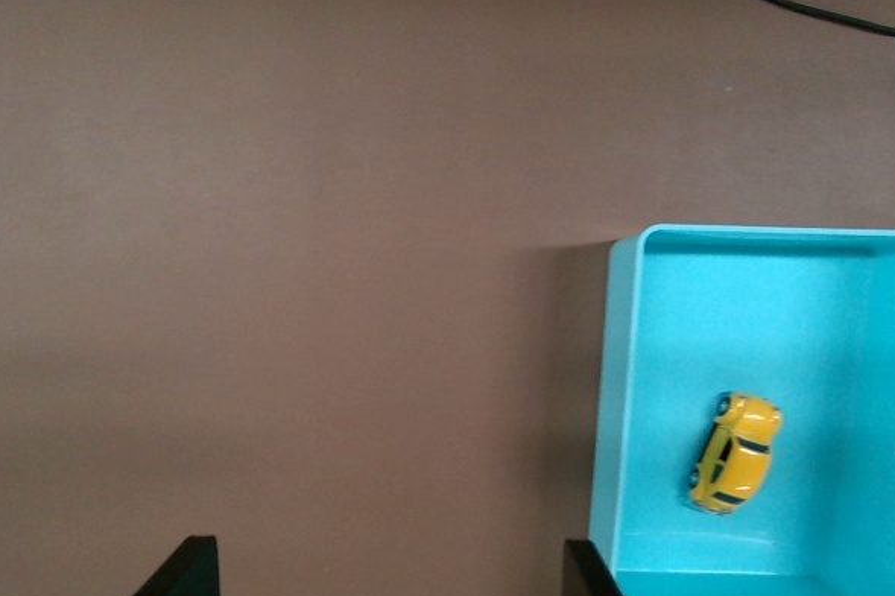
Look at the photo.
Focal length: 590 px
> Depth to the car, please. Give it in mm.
About 499 millimetres.
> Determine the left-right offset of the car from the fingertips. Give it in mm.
265 millimetres to the right.
